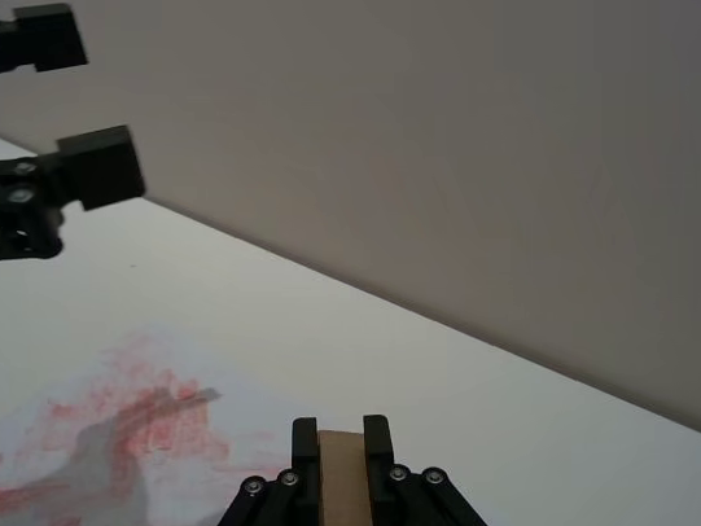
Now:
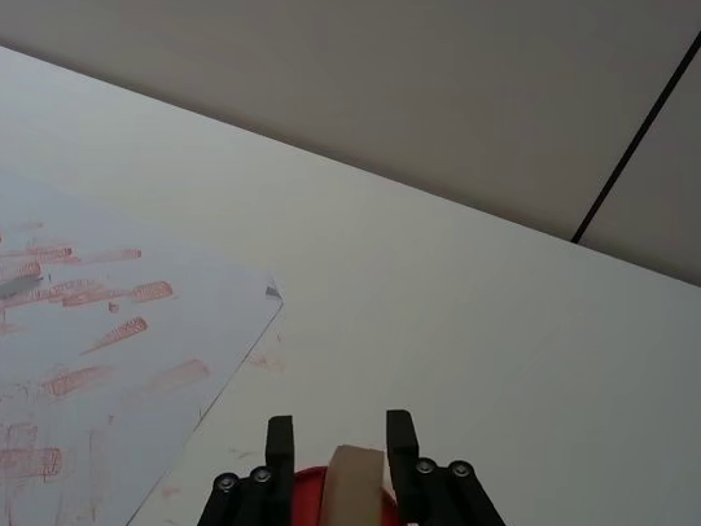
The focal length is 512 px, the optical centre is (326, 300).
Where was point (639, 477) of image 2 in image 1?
out of view
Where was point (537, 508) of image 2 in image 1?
out of view
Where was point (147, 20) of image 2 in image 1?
[362, 223]
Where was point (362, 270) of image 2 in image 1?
[600, 524]
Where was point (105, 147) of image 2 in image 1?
[315, 343]
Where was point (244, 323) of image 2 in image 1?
out of view
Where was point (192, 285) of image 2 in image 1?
out of view
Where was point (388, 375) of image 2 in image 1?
out of view
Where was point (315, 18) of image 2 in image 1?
[546, 243]
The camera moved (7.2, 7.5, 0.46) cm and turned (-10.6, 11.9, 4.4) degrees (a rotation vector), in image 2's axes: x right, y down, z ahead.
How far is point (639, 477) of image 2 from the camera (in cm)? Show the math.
Match in image 1: out of view, so can't triangulate
Estimated depth ≈ 24.1 cm
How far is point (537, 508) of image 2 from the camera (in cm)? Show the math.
Match in image 1: out of view, so can't triangulate
Estimated depth ≈ 22.6 cm
